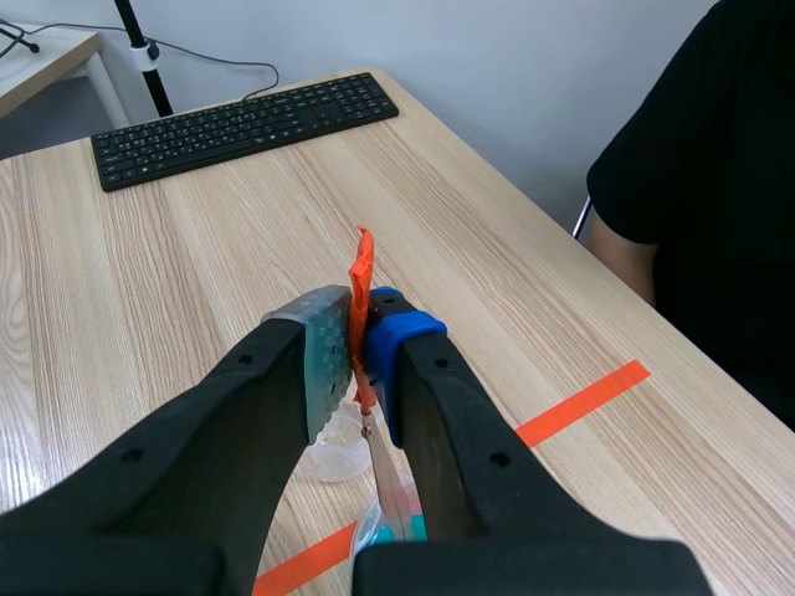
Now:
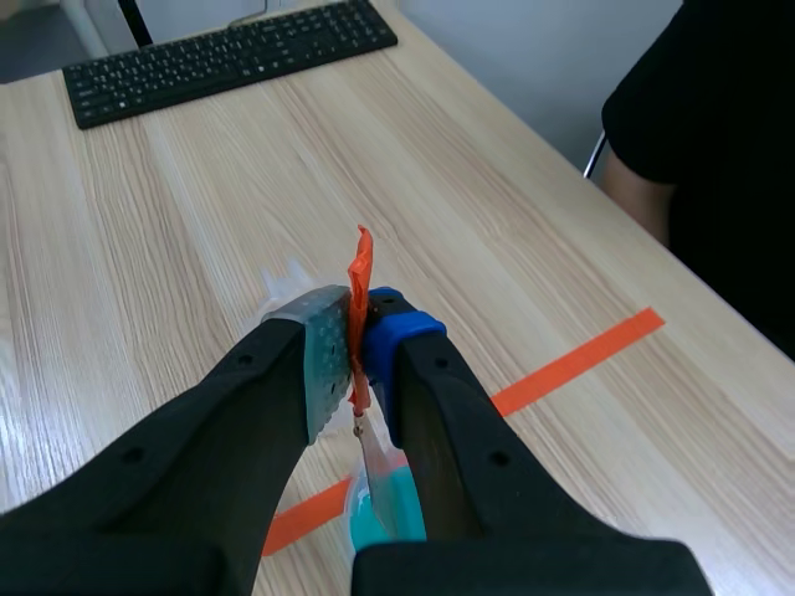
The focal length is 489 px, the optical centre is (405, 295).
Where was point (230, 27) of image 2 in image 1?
[245, 100]
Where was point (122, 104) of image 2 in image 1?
[144, 169]
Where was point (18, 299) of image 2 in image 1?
[41, 351]
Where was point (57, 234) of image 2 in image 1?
[80, 289]
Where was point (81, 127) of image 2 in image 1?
[105, 189]
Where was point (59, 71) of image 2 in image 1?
[87, 138]
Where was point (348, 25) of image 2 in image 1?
[353, 98]
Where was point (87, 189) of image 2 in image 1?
[109, 247]
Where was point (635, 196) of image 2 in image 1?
[620, 257]
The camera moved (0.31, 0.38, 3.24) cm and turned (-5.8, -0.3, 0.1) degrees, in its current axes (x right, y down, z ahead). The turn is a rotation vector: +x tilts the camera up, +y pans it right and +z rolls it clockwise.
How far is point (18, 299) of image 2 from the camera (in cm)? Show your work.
In image 1: (41, 351)
Lens distortion: small
With the camera's turn undone = (41, 351) rotated by (5.8, 0.3, -0.1) degrees = (47, 302)
Parallax in x = 47 - 18 = 29 px
Pixels from centre = 47 - 405 = -358 px
Depth = (focal length * move right - pixels from centre * move ahead) / parallax = (489 * 0.31 - (-358) * 3.24) / 29 = (151.59 - (-1159.92)) / 29 = 1311.51 / 29 = 45.2 cm
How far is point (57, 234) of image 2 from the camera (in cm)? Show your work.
In image 1: (80, 289)
Lens distortion: small
With the camera's turn undone = (80, 289) rotated by (5.8, 0.3, -0.1) degrees = (82, 240)
Parallax in x = 82 - 57 = 25 px
Pixels from centre = 82 - 405 = -323 px
Depth = (focal length * move right - pixels from centre * move ahead) / parallax = (489 * 0.31 - (-323) * 3.24) / 25 = (151.59 - (-1046.52)) / 25 = 1198.11 / 25 = 47.9 cm
